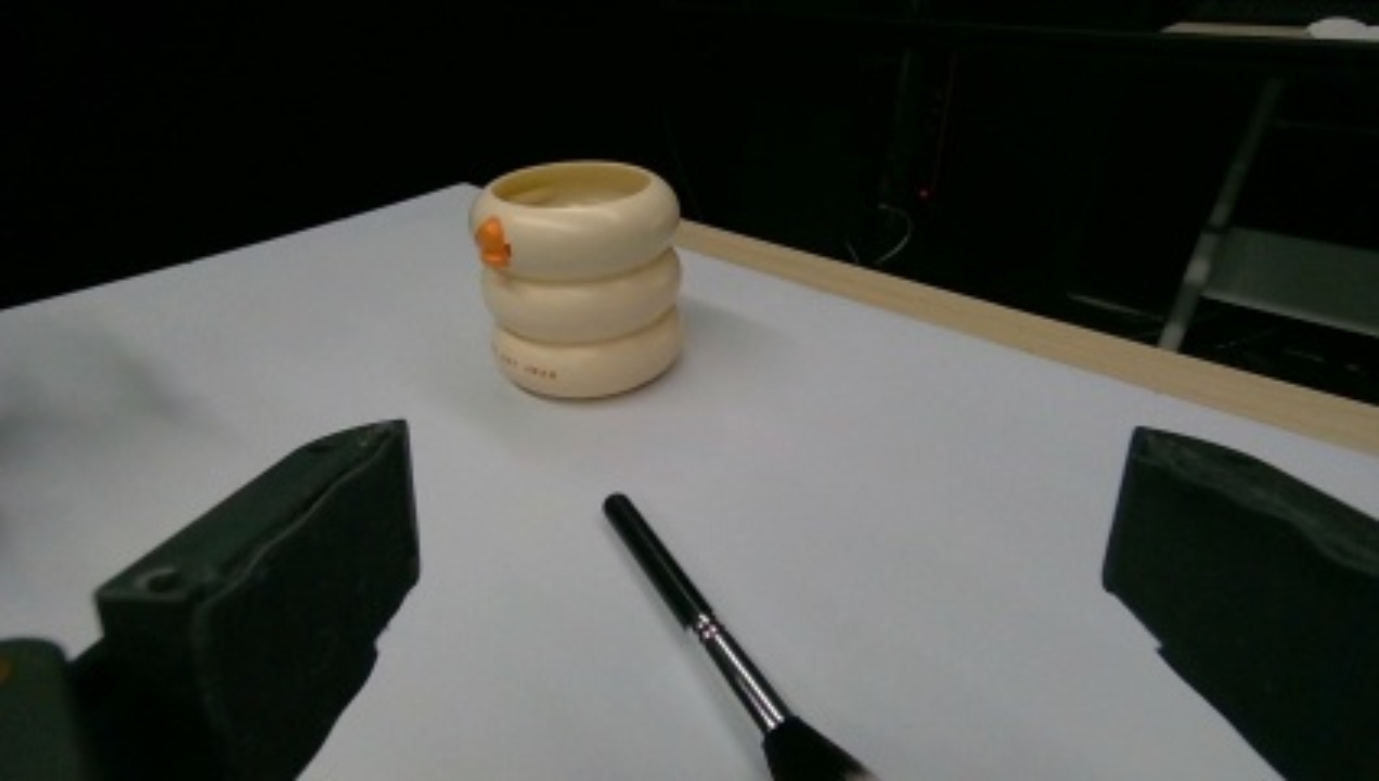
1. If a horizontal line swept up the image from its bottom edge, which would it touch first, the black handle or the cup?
the black handle
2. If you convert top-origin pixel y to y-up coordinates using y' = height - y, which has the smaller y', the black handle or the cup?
the black handle
